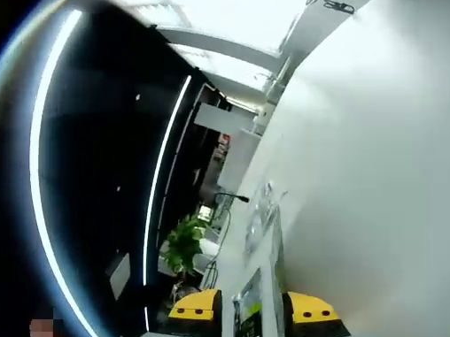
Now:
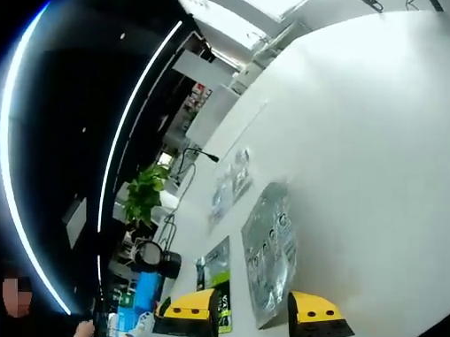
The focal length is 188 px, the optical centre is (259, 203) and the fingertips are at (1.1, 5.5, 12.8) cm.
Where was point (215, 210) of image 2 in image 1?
[248, 246]
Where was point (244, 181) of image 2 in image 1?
[270, 212]
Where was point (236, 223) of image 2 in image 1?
[265, 253]
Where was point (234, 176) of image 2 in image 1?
[262, 210]
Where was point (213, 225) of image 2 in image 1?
[248, 261]
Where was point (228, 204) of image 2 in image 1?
[259, 237]
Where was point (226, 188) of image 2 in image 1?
[256, 223]
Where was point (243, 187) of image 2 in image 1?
[269, 218]
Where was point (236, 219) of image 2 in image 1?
[265, 249]
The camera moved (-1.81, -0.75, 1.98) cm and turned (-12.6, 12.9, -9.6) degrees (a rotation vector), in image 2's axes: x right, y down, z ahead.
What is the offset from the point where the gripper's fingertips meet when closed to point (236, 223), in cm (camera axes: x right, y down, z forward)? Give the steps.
In image 1: (265, 253)
Lens distortion: too large to triangulate
Estimated depth ≈ 22.5 cm
Right of the camera = (x − centre x) × depth / focal length = (236 − 259) × 22.5 / 188 = -2.8 cm
Down from the camera = (y − centre y) × depth / focal length = (223 − 203) × 22.5 / 188 = 2.4 cm
Offset = (right, down, depth) − fingertips = (-2.8, 2.4, 22.5) − (1.1, 5.5, 12.8) = (-3.9, -3.1, 9.7) cm
Would closing now pinch that exact spot? no
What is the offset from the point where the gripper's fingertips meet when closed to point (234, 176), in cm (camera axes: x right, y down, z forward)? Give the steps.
In image 1: (262, 210)
Lens distortion: too large to triangulate
Estimated depth ≈ 30.1 cm
Right of the camera = (x − centre x) × depth / focal length = (234 − 259) × 30.1 / 188 = -4.0 cm
Down from the camera = (y − centre y) × depth / focal length = (176 − 203) × 30.1 / 188 = -4.3 cm
Offset = (right, down, depth) − fingertips = (-4.0, -4.3, 30.1) − (1.1, 5.5, 12.8) = (-5.1, -9.8, 17.3) cm
Would closing now pinch that exact spot? no
